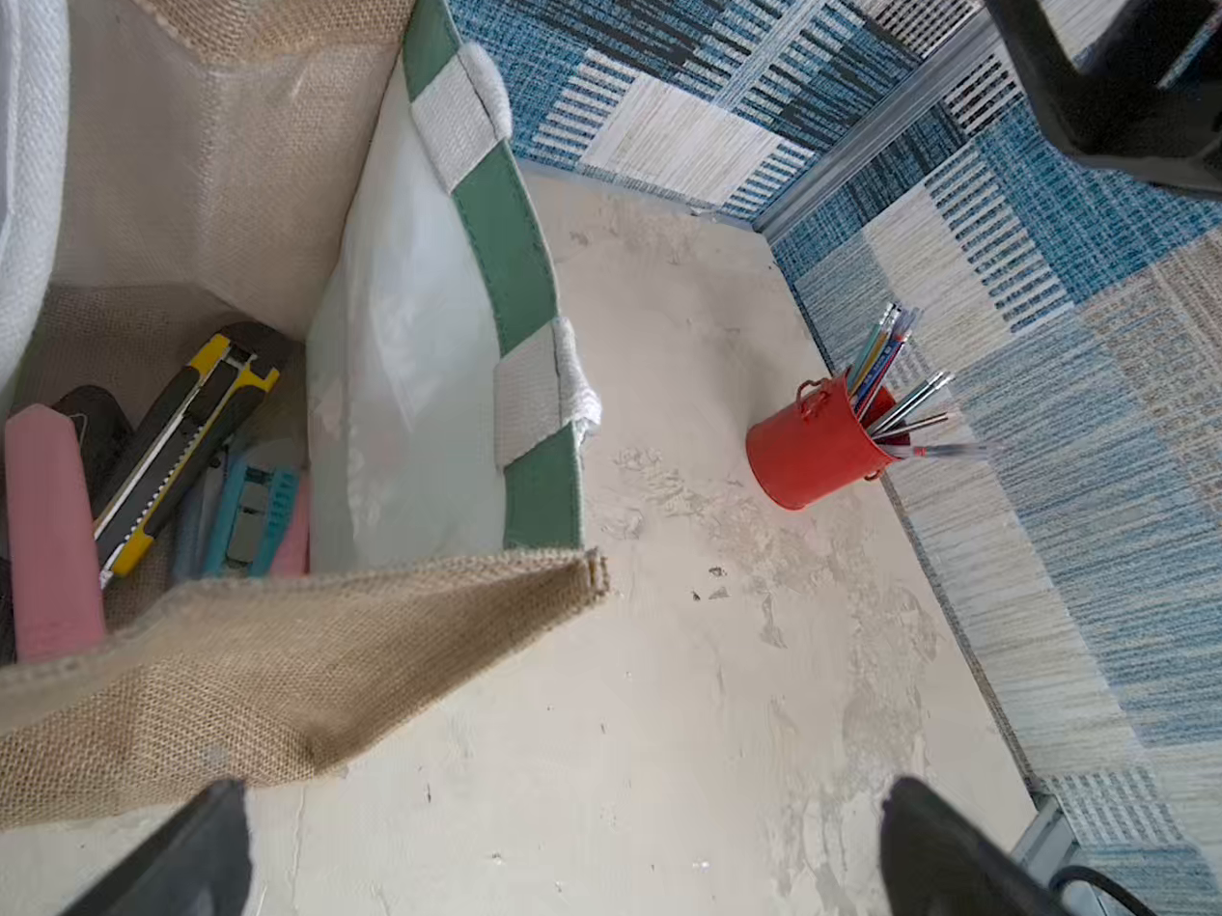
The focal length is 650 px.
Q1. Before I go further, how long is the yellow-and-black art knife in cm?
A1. 14 cm

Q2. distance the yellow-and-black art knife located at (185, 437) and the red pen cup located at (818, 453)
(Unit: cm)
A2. 51 cm

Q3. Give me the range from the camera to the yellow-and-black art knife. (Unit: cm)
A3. 32 cm

